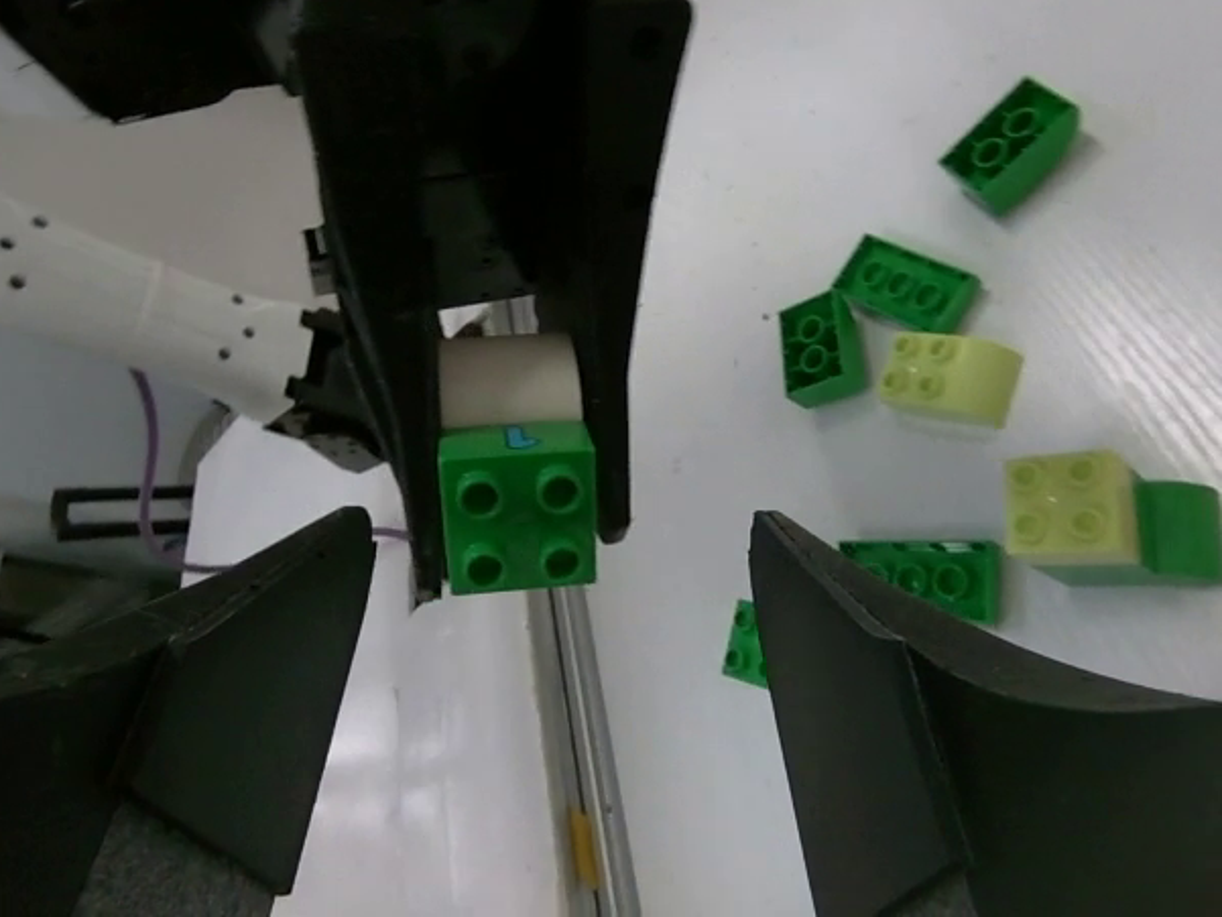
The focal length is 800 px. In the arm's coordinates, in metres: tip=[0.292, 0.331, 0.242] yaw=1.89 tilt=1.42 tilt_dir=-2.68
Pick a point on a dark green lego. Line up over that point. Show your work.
Dark green lego: pixel (519, 495)
Where the gripper would land: (1002, 685)
Offset right in the image ~ -0.011 m
Offset up in the image ~ 0.009 m
Image right, in the arm's axes = (cos(yaw), sin(yaw)) = (cos(1.89), sin(1.89)) = (-0.314, 0.949)
Image up, in the arm's axes = (-sin(yaw), cos(yaw)) = (-0.949, -0.314)
Move = offset right * image right + offset up * image up = -0.011 * (-0.314, 0.949) + 0.009 * (-0.949, -0.314) = (-0.005, -0.013) m
New position = tip + move = (0.292, 0.331) + (-0.005, -0.013) = (0.287, 0.318) m
Length of the move = sqrt((-0.005)**2 + (-0.013)**2) = 0.014 m
Lined up already (within 0.02 m)? 0.014 < 0.02, so yes
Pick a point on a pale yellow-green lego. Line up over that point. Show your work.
Pale yellow-green lego: pixel (948, 377)
Where the gripper would land: (1002, 685)
Offset right in the image ~ 0.014 m (measured in the arm's xy plane; from this camera angle, the point appears left of the landing spot)
Offset up in the image ~ 0.115 m
Image right, in the arm's axes = (cos(yaw), sin(yaw)) = (cos(1.89), sin(1.89)) = (-0.314, 0.949)
Image up, in the arm's axes = (-sin(yaw), cos(yaw)) = (-0.949, -0.314)
Move = offset right * image right + offset up * image up = 0.014 * (-0.314, 0.949) + 0.115 * (-0.949, -0.314) = (-0.114, -0.023) m
New position = tip + move = (0.292, 0.331) + (-0.114, -0.023) = (0.178, 0.308) m
Length of the move = sqrt((-0.114)**2 + (-0.023)**2) = 0.116 m
Lined up already (within 0.02 m)? 0.116 >= 0.02, so no
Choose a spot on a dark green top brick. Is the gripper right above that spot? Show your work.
Dark green top brick: pixel (822, 348)
Where the gripper would land: (1002, 685)
Offset right in the image ~ -0.036 m
Offset up in the image ~ 0.151 m
Image right, in the arm's axes = (cos(yaw), sin(yaw)) = (cos(1.89), sin(1.89)) = (-0.314, 0.949)
Image up, in the arm's axes = (-sin(yaw), cos(yaw)) = (-0.949, -0.314)
Move = offset right * image right + offset up * image up = -0.036 * (-0.314, 0.949) + 0.151 * (-0.949, -0.314) = (-0.132, -0.082) m
New position = tip + move = (0.292, 0.331) + (-0.132, -0.082) = (0.160, 0.249) m
Length of the move = sqrt((-0.132)**2 + (-0.082)**2) = 0.155 m
Lined up (within 0.02 m)? 0.155 >= 0.02, so no
